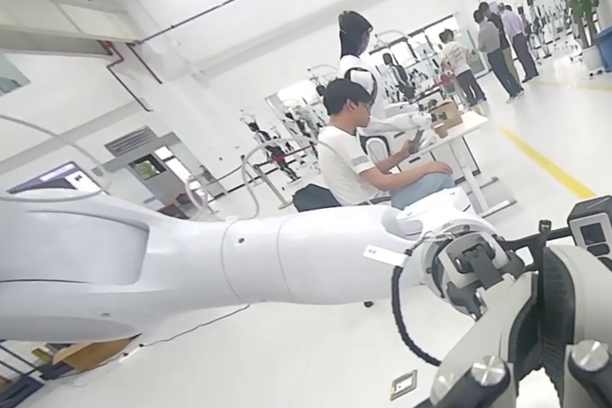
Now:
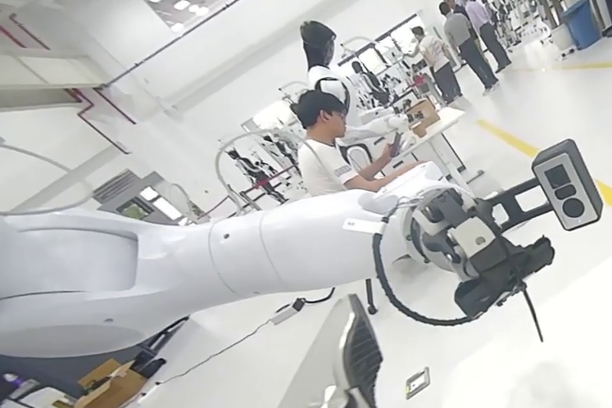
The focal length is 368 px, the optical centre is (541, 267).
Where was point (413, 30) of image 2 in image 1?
[445, 32]
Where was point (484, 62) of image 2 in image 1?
[512, 71]
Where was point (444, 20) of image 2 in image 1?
[477, 27]
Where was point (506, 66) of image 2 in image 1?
[533, 78]
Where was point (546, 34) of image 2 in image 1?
[576, 52]
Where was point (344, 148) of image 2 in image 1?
[364, 138]
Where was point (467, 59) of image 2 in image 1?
[494, 67]
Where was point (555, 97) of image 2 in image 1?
[577, 115]
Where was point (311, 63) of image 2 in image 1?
[344, 51]
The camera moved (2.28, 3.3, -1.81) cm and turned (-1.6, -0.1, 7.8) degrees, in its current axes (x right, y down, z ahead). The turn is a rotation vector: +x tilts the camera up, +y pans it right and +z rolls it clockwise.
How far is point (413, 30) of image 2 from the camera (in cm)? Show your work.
In image 1: (445, 32)
Lens distortion: small
Corrected for the turn = (445, 32) rotated by (1.6, 0.1, -7.8) degrees = (412, 33)
Shift in y = 33 - 30 = 3 px, too small to triangulate
Depth: about 570.0 cm
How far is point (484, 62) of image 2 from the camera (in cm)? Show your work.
In image 1: (512, 71)
Lens distortion: small
Corrected for the turn = (512, 71) rotated by (1.6, 0.1, -7.8) degrees = (485, 64)
Shift in y = 64 - 62 = 2 px, too small to triangulate
Depth: about 576.9 cm
